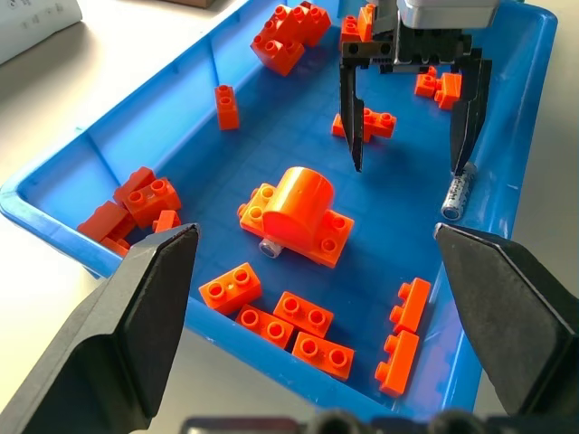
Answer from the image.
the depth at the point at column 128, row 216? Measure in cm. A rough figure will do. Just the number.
20

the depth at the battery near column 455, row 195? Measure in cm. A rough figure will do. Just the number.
21

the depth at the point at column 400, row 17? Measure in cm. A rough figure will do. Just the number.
18

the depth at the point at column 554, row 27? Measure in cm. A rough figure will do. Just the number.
24

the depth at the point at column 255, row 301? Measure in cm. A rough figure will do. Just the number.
18

